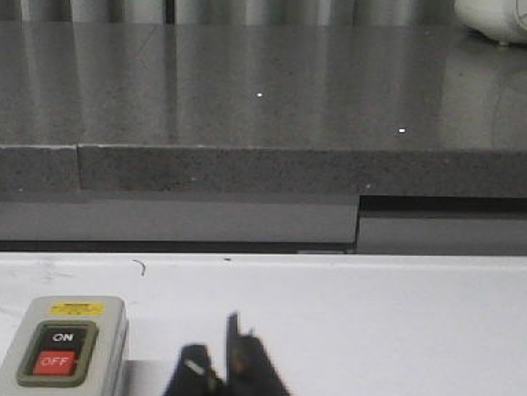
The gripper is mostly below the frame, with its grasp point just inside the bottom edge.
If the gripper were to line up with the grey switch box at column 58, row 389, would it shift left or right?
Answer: left
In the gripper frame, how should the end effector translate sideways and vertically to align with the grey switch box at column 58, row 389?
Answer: Left: 77 millimeters, then down: 123 millimeters.
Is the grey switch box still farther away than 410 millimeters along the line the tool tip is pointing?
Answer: Nope.
